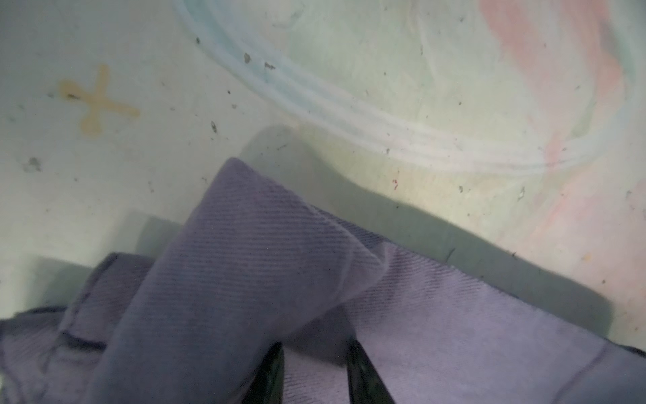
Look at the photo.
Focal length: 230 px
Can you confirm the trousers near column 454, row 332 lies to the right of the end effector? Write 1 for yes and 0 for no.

1

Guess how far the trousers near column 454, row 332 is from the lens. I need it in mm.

Approximately 116 mm

